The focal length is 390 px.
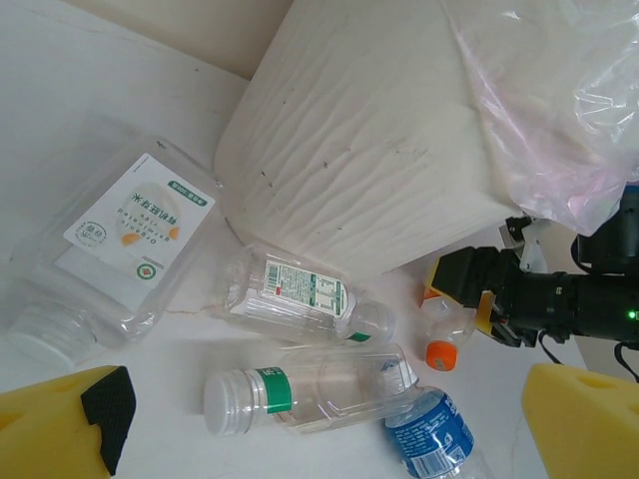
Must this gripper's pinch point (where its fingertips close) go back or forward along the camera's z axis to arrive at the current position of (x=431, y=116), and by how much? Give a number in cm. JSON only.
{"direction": "forward", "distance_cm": 10.4}

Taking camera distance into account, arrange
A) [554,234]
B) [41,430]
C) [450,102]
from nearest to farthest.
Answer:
[41,430] → [450,102] → [554,234]

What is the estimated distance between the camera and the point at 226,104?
1.387 feet

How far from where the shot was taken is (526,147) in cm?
19.0

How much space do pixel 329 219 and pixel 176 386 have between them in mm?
159

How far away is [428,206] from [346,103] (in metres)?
0.08

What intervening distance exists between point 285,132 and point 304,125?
20 millimetres

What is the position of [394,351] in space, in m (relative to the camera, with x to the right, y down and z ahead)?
(0.067, 0.101, 0.350)

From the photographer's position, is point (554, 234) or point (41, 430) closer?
point (41, 430)

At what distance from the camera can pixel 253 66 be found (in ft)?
1.51

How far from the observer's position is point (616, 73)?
154mm

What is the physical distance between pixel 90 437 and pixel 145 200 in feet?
0.68

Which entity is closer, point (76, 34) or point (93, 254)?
point (93, 254)

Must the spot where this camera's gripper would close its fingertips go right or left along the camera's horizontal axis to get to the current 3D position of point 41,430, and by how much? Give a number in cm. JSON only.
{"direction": "left", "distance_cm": 4.9}

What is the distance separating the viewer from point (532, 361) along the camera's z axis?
55.6cm

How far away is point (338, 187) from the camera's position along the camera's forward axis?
259 millimetres

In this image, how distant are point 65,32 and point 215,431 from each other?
1.176 feet

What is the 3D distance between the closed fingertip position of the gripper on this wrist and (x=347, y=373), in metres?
0.28

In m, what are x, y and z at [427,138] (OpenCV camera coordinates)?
(0.057, -0.053, 0.207)

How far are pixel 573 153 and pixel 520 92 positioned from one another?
4.2cm

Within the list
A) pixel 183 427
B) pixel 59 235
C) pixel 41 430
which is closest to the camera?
pixel 41 430

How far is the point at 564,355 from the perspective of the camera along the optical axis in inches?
24.43

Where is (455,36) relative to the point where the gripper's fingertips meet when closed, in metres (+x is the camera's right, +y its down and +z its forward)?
(0.057, -0.123, 0.075)

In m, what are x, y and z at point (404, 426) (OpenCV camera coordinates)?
(0.070, 0.155, 0.323)

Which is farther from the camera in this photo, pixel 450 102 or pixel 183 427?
pixel 183 427

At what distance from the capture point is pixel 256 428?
29.0cm

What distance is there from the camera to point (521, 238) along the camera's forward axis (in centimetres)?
40.8
